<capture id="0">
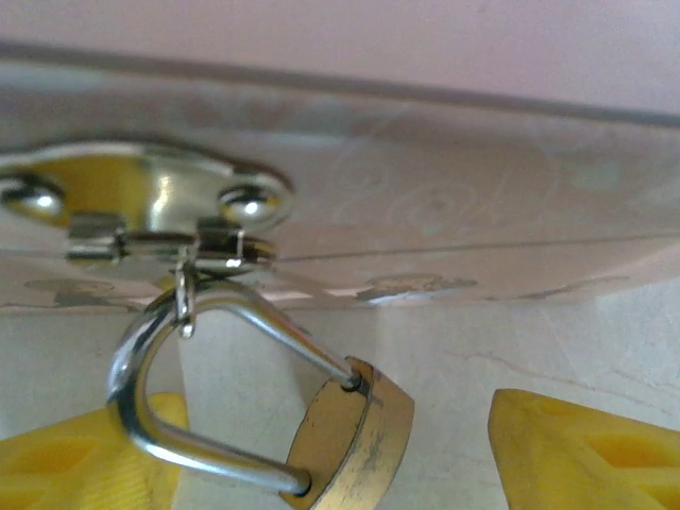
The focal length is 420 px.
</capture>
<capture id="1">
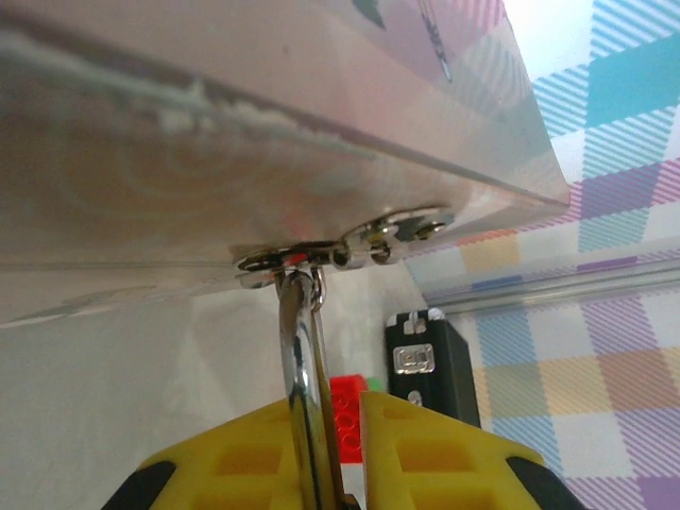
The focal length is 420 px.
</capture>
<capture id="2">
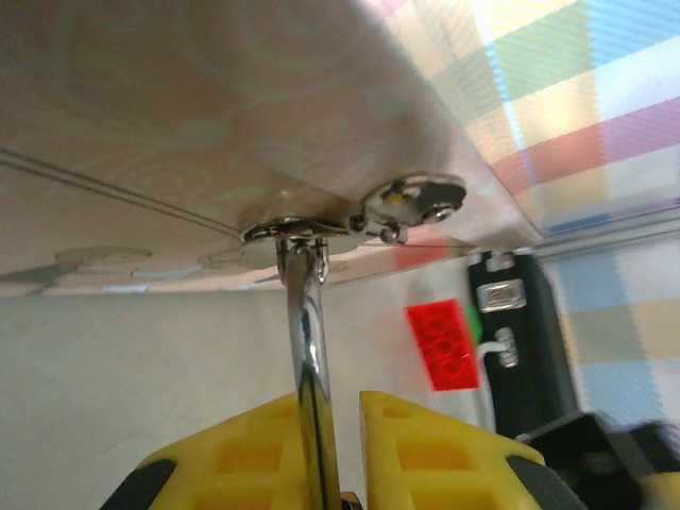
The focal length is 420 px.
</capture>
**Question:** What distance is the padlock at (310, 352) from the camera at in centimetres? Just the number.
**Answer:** 6

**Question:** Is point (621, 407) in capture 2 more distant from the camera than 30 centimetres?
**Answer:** yes

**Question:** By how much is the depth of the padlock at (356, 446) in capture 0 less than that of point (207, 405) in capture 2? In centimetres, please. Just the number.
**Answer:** 4

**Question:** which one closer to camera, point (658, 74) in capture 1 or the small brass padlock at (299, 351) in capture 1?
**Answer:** small brass padlock at (299, 351) in capture 1

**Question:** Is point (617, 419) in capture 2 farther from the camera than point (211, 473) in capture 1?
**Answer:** yes

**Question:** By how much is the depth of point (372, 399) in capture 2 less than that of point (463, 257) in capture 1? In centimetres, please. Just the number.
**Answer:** 60

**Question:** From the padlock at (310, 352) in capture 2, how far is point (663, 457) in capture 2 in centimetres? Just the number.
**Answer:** 18

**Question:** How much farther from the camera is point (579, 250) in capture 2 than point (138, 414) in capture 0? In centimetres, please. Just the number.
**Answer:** 65

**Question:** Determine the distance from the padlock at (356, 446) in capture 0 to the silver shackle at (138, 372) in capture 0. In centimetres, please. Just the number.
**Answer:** 4

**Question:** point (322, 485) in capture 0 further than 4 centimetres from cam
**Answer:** yes

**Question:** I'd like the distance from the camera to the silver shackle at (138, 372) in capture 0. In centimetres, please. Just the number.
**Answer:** 6

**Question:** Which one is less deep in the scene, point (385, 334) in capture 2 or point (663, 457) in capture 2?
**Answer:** point (663, 457) in capture 2

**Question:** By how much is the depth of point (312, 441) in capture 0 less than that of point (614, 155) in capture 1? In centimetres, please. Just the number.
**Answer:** 42

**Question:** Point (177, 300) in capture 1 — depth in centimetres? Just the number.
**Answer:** 18

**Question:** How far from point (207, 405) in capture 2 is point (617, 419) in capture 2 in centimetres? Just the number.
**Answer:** 68

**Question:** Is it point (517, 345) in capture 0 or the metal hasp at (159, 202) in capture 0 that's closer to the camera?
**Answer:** metal hasp at (159, 202) in capture 0

